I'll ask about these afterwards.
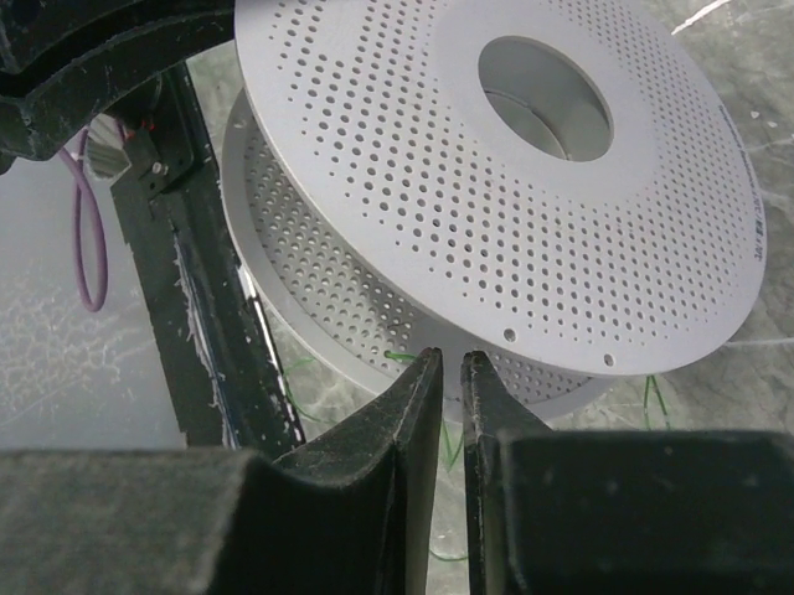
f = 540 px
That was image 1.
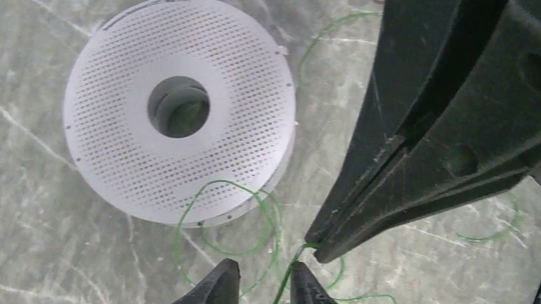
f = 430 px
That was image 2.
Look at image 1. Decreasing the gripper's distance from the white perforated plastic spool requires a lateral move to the right.
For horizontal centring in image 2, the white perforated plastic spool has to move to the right.
